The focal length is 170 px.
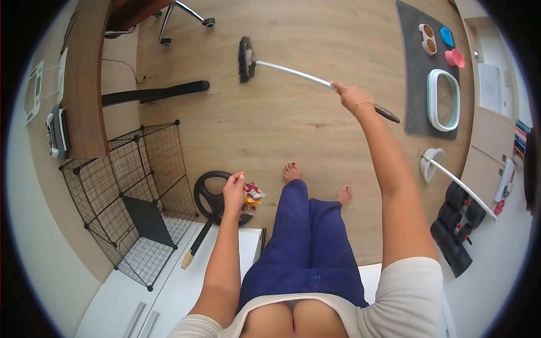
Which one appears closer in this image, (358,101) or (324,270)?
(358,101)

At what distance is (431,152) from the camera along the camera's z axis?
732 mm

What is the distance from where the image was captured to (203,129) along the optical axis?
92.7cm

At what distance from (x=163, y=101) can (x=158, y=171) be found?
1.478 feet

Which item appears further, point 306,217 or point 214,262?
point 306,217

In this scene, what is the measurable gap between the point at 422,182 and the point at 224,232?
50.33 inches

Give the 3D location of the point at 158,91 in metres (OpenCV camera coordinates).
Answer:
(-0.710, -0.500, 0.831)

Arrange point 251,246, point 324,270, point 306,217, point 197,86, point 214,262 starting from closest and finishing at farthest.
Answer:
point 214,262
point 324,270
point 306,217
point 197,86
point 251,246

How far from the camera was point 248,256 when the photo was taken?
85.2cm

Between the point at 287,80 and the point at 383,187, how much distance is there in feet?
2.353

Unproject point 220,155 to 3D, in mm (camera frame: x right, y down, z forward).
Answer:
(-302, -90, 987)

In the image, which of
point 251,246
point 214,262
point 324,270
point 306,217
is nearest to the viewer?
point 214,262

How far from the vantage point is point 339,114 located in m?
0.834

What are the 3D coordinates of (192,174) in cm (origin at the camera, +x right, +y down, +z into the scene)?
(-52.2, 1.8, 105.8)

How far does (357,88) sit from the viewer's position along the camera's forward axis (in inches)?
14.28

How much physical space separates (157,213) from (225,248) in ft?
2.240

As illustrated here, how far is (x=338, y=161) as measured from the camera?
0.922 m

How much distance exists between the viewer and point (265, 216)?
1.143m

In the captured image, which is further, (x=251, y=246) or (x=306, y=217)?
(x=251, y=246)

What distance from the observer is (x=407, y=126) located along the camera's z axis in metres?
0.766

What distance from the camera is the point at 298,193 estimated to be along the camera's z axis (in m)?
0.824

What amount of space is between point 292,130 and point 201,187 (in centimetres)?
69.8

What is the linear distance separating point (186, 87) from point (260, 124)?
0.492 metres
